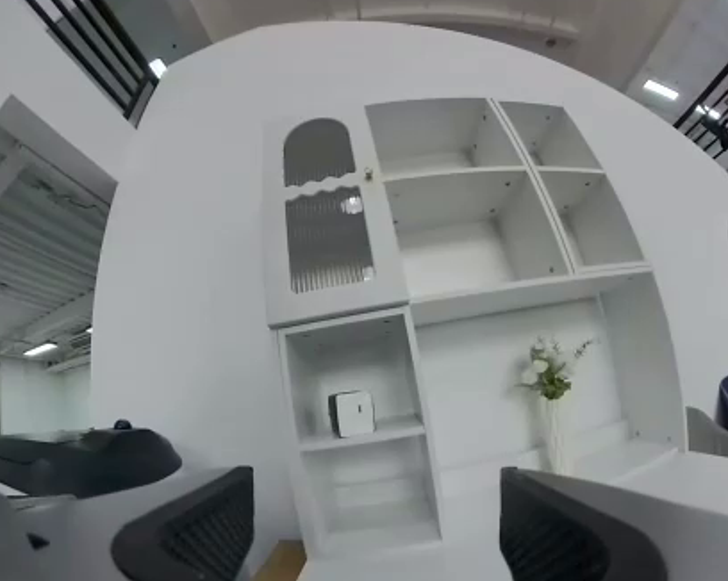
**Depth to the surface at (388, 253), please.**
Roughly 57.3 centimetres.

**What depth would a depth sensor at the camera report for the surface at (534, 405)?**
Roughly 66.9 centimetres.

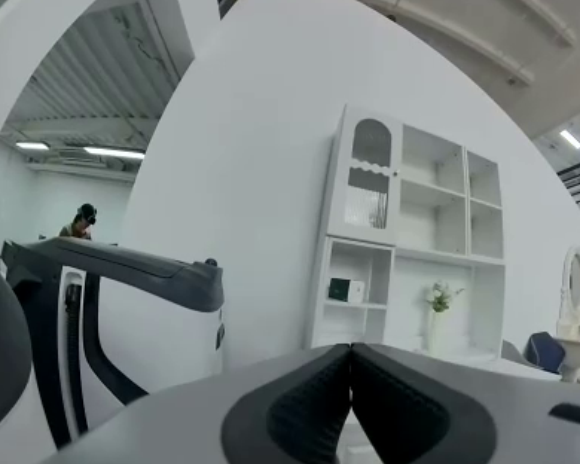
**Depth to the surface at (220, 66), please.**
Roughly 132.0 centimetres.

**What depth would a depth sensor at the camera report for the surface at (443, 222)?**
Roughly 105.9 centimetres.

